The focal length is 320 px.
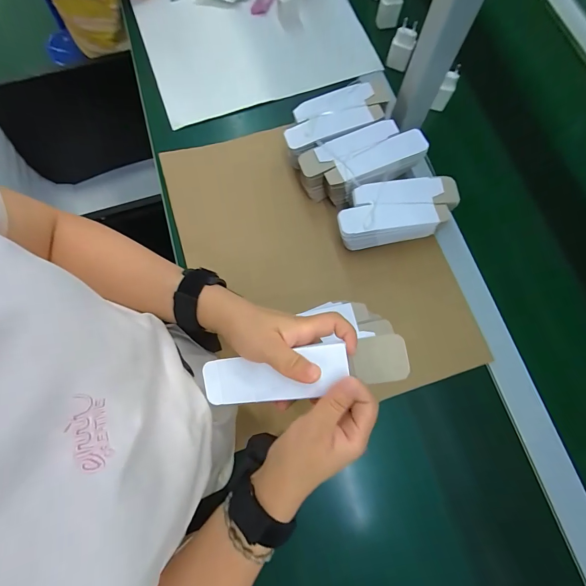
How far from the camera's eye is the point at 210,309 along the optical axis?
0.285 meters

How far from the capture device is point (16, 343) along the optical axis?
0.148 metres

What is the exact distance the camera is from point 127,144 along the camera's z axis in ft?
3.101

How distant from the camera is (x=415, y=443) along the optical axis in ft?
1.765

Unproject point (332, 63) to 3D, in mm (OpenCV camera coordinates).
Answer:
(88, -516, 722)

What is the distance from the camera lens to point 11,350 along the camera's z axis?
0.146 m

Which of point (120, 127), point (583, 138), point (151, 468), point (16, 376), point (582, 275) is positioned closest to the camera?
point (16, 376)

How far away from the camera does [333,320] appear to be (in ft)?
0.923

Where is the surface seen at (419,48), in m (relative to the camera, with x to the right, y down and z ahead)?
(0.172, -0.332, 0.435)

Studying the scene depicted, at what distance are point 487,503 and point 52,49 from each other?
4.719 ft

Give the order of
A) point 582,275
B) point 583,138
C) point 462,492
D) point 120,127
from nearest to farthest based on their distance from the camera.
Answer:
point 462,492 → point 583,138 → point 582,275 → point 120,127

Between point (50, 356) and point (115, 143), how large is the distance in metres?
0.985

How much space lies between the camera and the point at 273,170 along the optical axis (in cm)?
57.8

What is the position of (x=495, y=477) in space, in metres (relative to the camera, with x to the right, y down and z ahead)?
(0.301, 0.274, 0.477)

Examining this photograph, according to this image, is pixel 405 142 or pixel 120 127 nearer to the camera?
pixel 405 142

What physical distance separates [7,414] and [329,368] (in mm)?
199

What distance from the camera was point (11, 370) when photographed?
0.145 meters

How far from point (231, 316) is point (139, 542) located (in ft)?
0.524

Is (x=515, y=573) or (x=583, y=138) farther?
(x=583, y=138)

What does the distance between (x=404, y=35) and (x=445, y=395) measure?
64.6 centimetres

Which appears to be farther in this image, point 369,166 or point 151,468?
point 369,166

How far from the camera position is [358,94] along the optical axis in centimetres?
49.0

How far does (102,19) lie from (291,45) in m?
0.431
